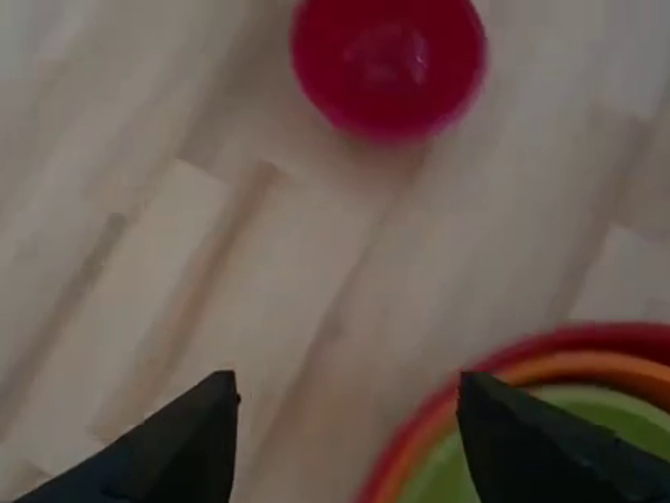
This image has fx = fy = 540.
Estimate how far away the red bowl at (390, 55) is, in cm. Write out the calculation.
Physical size ≈ 11.2 cm
Opposite edges: (296, 70), (485, 70)
Size in the image = 485 - 296 = 189 px
Depth = focal length * physical size / size in the image = 540 * 11.2 / 189 = 32.0 cm
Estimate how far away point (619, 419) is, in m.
0.254
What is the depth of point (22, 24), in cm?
35.0
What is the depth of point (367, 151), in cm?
35.5
